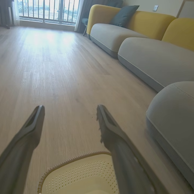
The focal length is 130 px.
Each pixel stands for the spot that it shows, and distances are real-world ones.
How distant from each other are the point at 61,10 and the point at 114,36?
214.7cm

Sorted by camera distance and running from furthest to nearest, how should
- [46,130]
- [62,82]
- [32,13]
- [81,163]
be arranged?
[32,13] > [62,82] > [46,130] > [81,163]

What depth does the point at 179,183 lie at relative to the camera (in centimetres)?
63.8

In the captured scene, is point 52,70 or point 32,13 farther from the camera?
point 32,13

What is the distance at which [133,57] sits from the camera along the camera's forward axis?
1535 mm

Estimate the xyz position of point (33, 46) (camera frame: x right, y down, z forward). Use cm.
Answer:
(-94.3, -76.6, 182.3)

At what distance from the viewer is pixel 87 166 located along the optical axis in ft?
1.583

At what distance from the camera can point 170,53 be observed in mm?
1231

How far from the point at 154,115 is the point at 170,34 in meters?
1.446

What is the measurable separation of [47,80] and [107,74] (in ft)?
2.172

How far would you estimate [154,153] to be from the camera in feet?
2.449

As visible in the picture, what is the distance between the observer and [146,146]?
0.772m

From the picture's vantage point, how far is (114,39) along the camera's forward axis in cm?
185.2

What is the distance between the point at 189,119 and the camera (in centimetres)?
59.0

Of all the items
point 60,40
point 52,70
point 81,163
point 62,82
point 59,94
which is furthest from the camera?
point 60,40

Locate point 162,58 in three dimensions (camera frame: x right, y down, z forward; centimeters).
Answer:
(55.5, -33.4, 121.5)

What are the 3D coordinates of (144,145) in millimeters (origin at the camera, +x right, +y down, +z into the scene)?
(254, 264, 775)

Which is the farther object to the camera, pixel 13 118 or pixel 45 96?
pixel 45 96

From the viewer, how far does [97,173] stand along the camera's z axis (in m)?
0.520

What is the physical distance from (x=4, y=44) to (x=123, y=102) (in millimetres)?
1770

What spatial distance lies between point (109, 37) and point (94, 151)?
1.758 m

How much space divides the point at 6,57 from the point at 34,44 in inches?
26.13

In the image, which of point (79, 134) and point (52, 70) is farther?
point (52, 70)
